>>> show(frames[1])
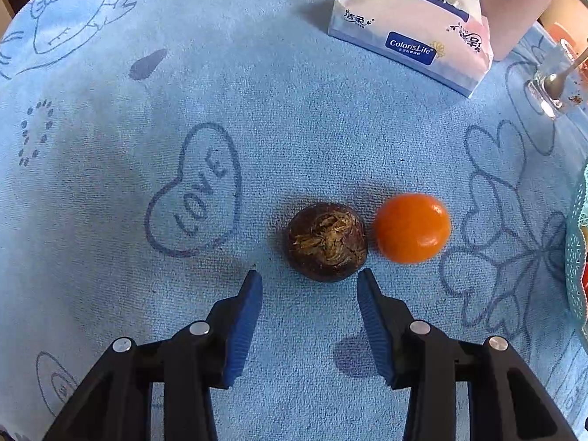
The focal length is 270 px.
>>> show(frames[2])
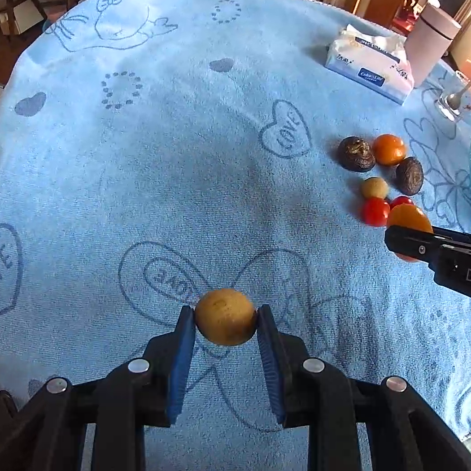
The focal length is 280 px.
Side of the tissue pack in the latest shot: right.
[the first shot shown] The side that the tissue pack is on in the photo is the right.
